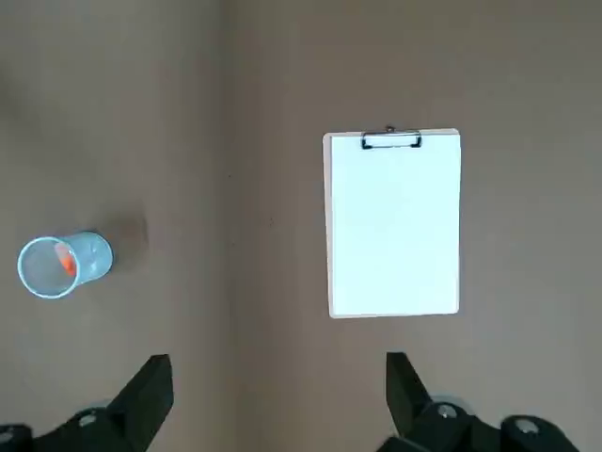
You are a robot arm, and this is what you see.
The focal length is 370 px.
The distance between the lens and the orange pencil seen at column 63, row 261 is 57.6cm.
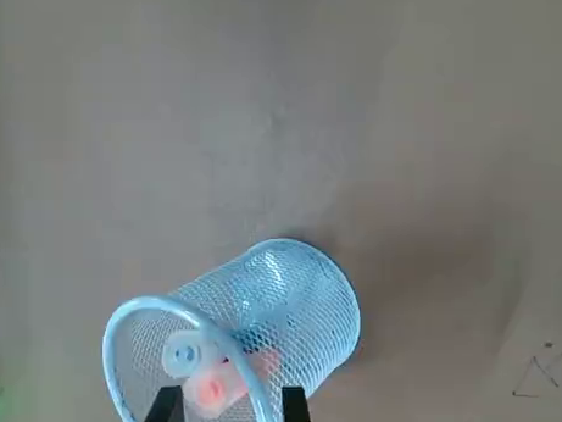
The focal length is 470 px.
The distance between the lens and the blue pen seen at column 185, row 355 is 16.3cm.
